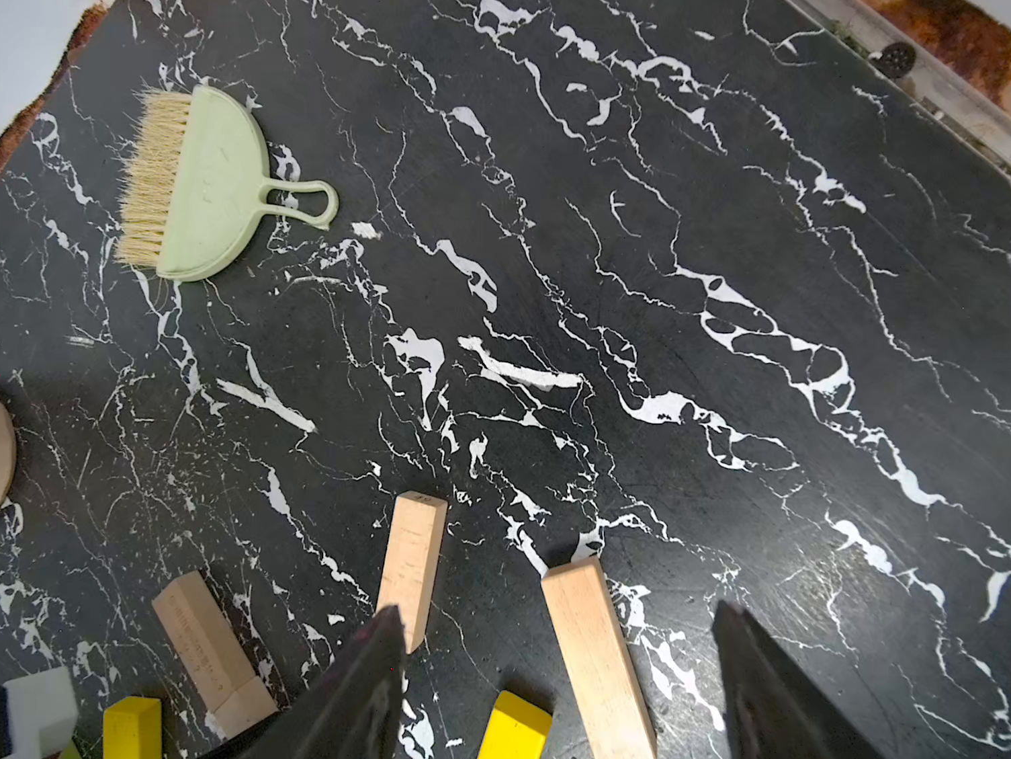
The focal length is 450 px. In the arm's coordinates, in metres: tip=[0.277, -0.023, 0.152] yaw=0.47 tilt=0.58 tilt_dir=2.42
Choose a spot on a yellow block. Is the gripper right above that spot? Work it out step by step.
Yellow block: at (133, 720)
Spot straight below the gripper: (632, 496)
Gap right in the image ≈ -0.308 m
Gap up in the image ≈ -0.141 m
Image right, in the arm's axes = (cos(yaw), sin(yaw)) = (cos(0.47), sin(0.47)) = (0.892, 0.453)
Image up, in the arm's axes = (-sin(yaw), cos(yaw)) = (-0.453, 0.892)
Move = gap right × image right + gap up × image up = -0.308 × (0.892, 0.453) + (-0.141) × (-0.453, 0.892) = (-0.211, -0.265) m
Target = tip + move = (0.277, -0.023) + (-0.211, -0.265) = (0.066, -0.288) m
Length of the move = √((-0.211)² + (-0.265)²) = 0.339 m
Lined up (within 0.02 m)? 0.339 ≥ 0.02, so no
